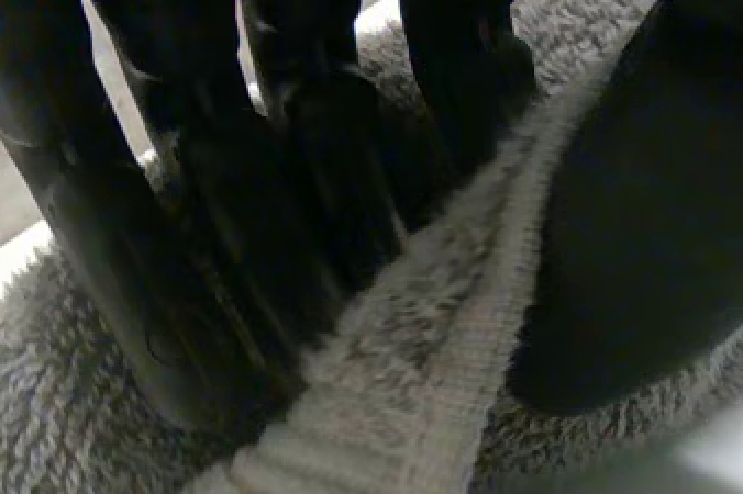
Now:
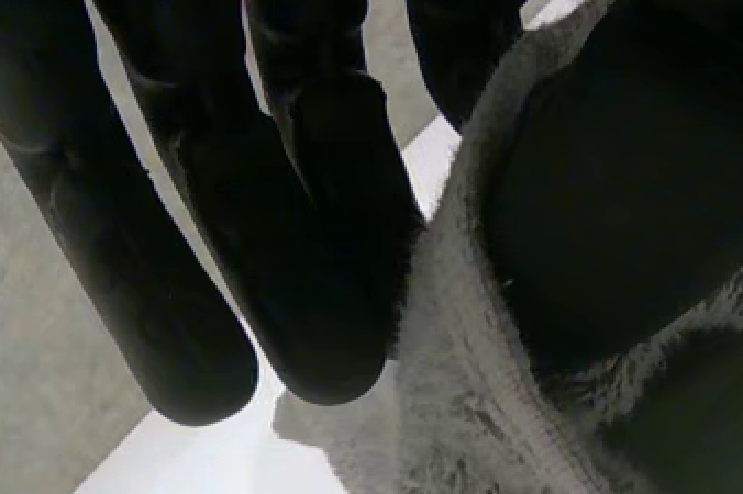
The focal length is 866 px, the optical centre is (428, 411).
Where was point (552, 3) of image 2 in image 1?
out of view
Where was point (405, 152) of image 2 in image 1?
hidden
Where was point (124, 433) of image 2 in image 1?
out of view
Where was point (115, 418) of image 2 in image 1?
out of view
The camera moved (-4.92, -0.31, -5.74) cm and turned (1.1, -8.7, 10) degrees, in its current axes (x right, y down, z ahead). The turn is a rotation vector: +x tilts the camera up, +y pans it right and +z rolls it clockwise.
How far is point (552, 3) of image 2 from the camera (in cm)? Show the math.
In image 1: out of view, so can't triangulate
Depth ≈ 76.7 cm
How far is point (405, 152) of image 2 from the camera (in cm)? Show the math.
In image 1: hidden, so can't triangulate
Depth ≈ 74.6 cm
